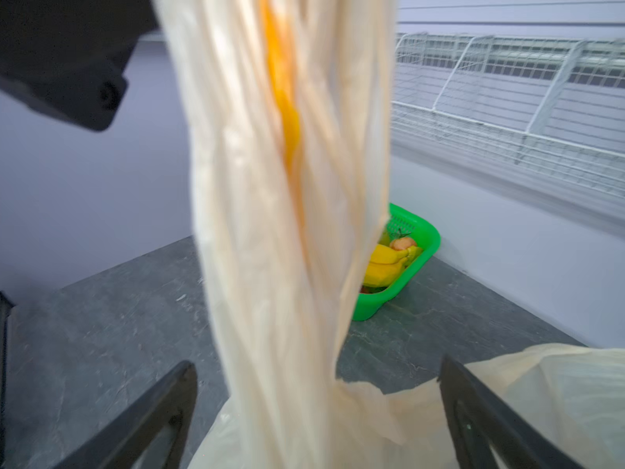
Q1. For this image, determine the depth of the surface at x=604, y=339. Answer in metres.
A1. 0.437 m

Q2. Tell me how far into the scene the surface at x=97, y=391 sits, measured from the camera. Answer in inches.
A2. 14.6 in

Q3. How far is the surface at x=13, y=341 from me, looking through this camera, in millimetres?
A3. 429 mm

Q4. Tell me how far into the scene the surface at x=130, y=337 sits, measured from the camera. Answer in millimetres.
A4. 434 mm

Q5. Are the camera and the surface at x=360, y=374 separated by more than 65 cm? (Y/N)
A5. N

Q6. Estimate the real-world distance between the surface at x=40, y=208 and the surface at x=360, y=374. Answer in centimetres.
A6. 60.3 cm

